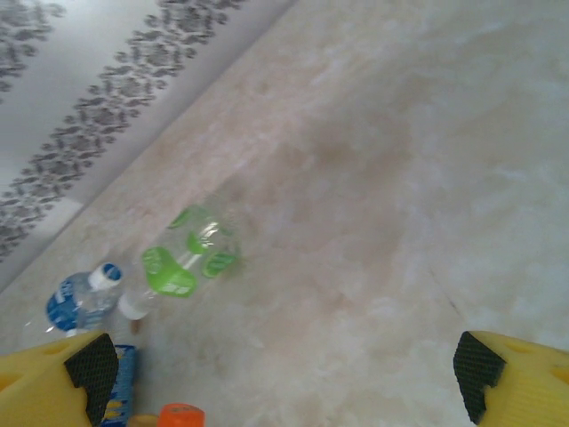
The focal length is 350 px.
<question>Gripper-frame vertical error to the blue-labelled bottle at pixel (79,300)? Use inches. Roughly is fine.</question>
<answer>Down by 7 in</answer>
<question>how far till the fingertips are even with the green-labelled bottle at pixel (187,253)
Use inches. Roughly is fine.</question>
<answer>8 in</answer>
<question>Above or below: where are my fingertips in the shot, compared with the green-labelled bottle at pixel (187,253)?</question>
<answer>Below</answer>
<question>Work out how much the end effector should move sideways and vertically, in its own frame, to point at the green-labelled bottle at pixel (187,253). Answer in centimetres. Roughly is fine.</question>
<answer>Left by 9 cm, down by 9 cm</answer>
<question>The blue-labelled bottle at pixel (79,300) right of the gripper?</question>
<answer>No</answer>
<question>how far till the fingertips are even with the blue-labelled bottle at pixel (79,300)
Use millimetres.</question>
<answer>253 mm</answer>
